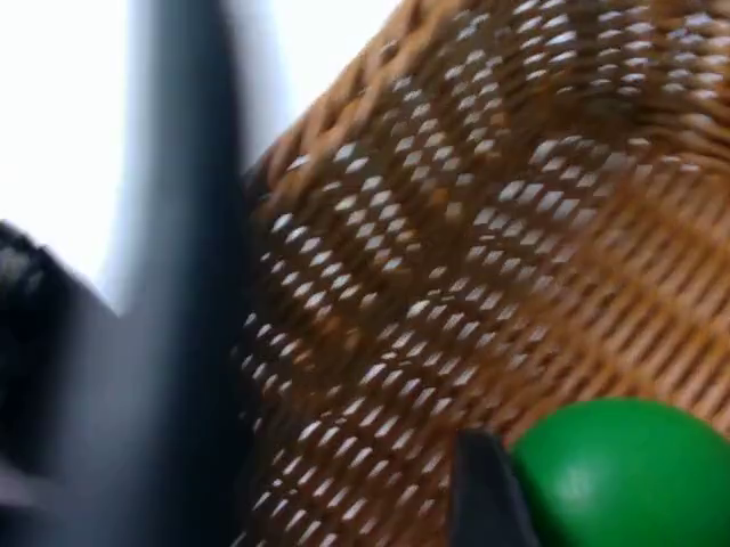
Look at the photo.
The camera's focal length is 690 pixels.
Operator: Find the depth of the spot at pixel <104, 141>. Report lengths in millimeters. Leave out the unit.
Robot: 327
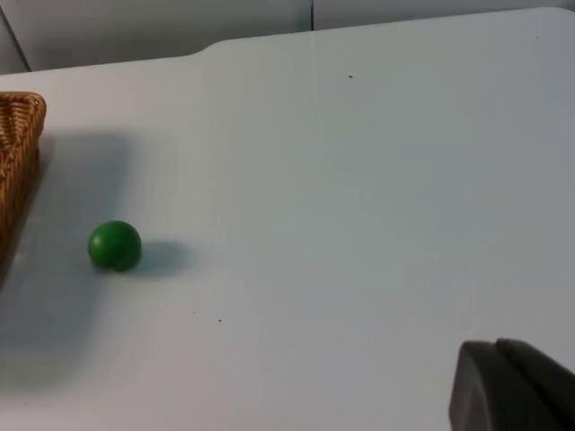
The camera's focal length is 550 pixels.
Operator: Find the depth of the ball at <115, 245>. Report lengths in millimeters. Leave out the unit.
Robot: 458
